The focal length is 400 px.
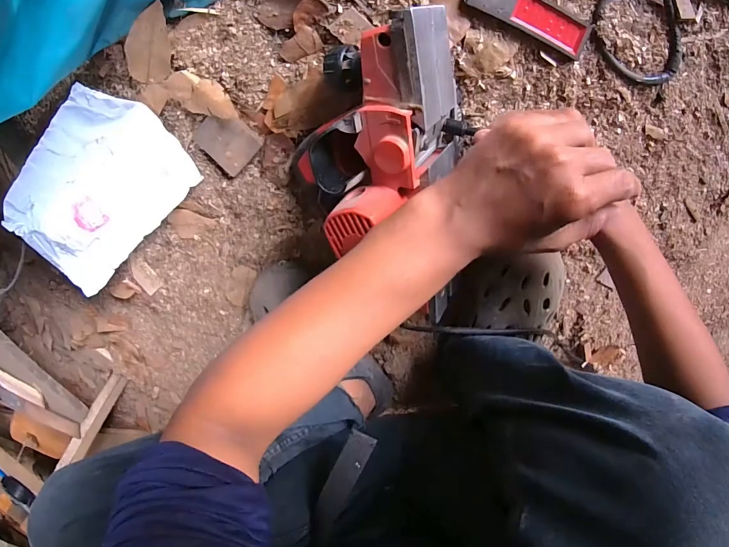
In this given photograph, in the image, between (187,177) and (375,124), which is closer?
(375,124)

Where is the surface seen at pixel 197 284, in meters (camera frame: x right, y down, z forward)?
(-0.229, 0.015, 0.509)

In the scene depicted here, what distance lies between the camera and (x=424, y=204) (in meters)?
0.262

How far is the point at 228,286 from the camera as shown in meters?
0.510

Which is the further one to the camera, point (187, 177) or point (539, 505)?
point (187, 177)

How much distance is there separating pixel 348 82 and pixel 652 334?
1.120 feet

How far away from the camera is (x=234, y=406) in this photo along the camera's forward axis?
0.246 m

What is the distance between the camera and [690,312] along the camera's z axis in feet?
0.845

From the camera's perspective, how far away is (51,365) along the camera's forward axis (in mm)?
714

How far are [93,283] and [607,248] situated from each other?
60.1 centimetres

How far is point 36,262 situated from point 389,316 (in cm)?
69.3

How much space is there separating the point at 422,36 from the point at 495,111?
14.0 cm

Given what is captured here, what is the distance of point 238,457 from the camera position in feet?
0.814

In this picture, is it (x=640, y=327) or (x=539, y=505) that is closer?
(x=539, y=505)

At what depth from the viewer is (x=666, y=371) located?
0.273 m

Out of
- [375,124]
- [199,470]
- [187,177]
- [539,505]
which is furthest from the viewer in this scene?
[187,177]

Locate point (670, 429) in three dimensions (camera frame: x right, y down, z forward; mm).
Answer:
(147, 75, 136)

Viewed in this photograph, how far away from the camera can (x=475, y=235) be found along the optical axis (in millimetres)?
251

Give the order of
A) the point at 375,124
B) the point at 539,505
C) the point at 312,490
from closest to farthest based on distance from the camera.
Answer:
1. the point at 539,505
2. the point at 375,124
3. the point at 312,490

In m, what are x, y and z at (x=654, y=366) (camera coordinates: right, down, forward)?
(0.273, 0.089, 0.291)

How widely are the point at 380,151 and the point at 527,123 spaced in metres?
0.109

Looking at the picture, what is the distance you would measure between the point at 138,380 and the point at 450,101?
2.316ft

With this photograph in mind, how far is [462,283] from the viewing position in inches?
17.91
